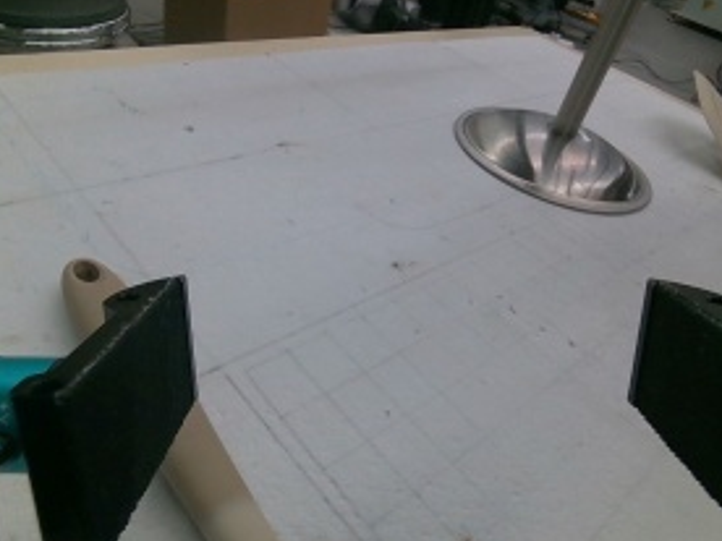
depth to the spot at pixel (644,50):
326.3 cm
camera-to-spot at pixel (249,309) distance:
23.4 cm
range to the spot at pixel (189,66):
40.3 cm
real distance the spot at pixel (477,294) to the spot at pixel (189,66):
26.8 cm
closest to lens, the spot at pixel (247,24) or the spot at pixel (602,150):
the spot at pixel (602,150)
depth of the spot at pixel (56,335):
20.3 cm
